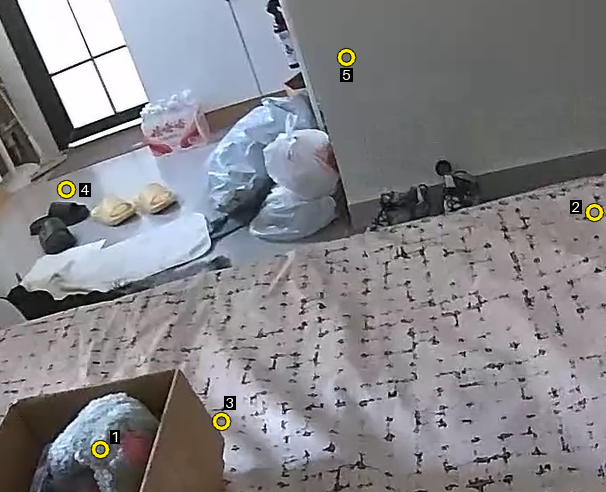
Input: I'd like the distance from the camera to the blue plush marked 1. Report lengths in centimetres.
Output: 40.9cm
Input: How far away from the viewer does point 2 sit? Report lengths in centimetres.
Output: 65.1cm
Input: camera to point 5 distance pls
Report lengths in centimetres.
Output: 160.1cm
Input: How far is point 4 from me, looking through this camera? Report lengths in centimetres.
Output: 290.1cm
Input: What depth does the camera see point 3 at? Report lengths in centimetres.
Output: 56.3cm
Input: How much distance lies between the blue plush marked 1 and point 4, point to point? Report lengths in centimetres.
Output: 269.3cm
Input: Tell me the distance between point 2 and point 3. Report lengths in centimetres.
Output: 43.3cm
